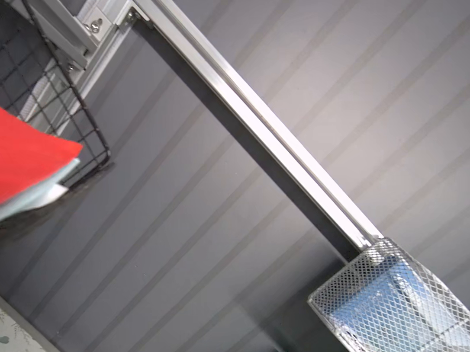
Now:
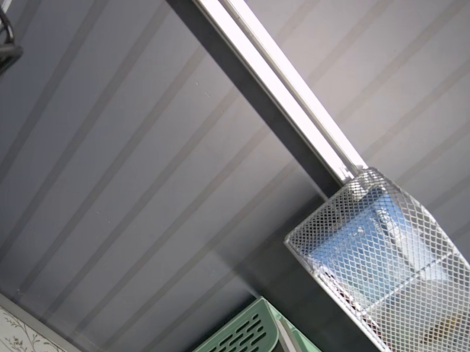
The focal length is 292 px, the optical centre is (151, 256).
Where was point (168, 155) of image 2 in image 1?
[200, 220]
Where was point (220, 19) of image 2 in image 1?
[245, 117]
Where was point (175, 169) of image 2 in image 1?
[206, 231]
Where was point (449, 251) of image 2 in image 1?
[466, 317]
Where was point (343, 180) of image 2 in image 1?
[361, 247]
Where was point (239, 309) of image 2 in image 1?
out of view
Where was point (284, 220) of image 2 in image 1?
[307, 280]
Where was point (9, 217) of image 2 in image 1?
[58, 267]
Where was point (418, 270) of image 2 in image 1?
[438, 335]
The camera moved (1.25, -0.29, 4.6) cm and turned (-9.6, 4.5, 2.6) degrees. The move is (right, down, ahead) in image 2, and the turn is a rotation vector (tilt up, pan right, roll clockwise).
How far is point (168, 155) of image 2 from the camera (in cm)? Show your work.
Match in image 1: (200, 220)
Lens distortion: small, but non-square pixels can throw off triangulation
Depth by eye ≈ 37.5 cm
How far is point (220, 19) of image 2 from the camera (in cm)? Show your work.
Match in image 1: (245, 117)
Lens distortion: small, but non-square pixels can throw off triangulation
Depth by eye ≈ 29.3 cm
